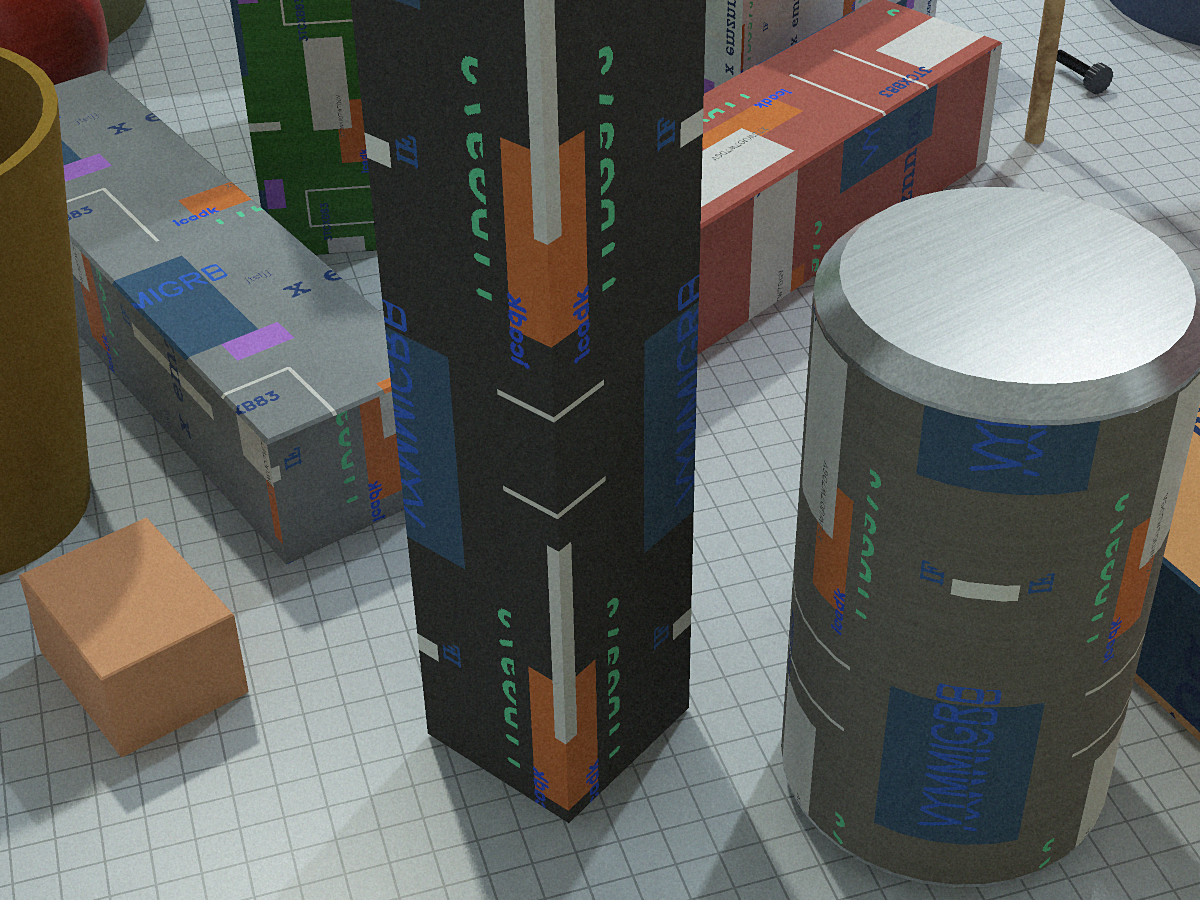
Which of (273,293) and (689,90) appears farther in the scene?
(273,293)

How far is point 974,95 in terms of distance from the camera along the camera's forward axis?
55.2 centimetres

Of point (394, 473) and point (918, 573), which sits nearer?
point (918, 573)

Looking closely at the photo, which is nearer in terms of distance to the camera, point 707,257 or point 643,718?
point 643,718

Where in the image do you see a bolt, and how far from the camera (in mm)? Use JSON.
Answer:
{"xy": [1091, 75], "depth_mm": 603}

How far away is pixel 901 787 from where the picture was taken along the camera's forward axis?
346 mm

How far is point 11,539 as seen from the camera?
0.432 meters

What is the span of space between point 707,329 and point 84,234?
0.537 feet

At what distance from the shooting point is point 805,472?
0.332 m

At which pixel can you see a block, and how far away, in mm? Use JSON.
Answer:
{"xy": [135, 635], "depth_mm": 387}

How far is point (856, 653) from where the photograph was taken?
33.3 cm

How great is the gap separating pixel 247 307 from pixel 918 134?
0.666ft

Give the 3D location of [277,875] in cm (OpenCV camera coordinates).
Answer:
(-6.3, 8.4, 36.8)

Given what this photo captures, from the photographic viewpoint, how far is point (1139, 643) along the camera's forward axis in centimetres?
34.0

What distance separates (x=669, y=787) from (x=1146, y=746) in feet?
0.330

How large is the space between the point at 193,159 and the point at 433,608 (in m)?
0.196

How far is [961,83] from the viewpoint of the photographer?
0.543 metres

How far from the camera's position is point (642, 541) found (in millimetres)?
353

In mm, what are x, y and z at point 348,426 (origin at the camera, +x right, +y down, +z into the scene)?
(-57, -5, 427)
